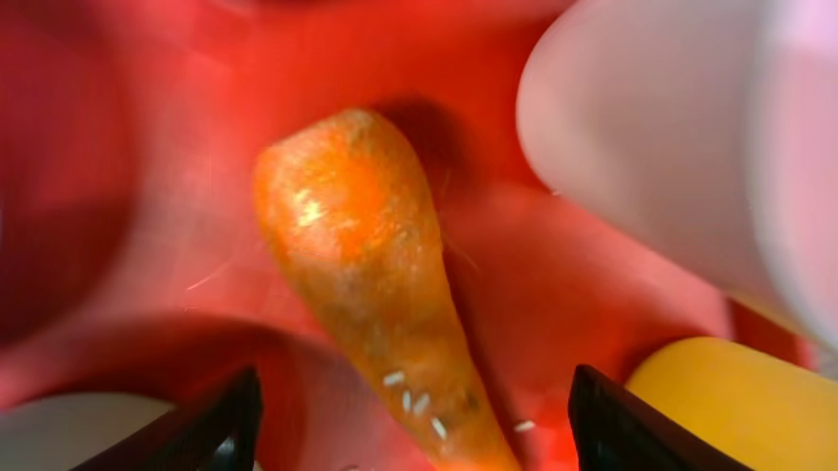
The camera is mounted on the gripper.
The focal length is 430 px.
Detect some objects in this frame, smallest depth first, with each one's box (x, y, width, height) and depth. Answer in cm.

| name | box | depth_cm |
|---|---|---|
| white plastic object | [517, 0, 321, 349] | 4.5 |
| orange carrot | [255, 110, 265, 361] | 8.0 |
| white plastic object | [0, 394, 173, 77] | 10.6 |
| yellow object | [627, 338, 211, 133] | 10.9 |
| red container | [0, 0, 799, 471] | 11.3 |

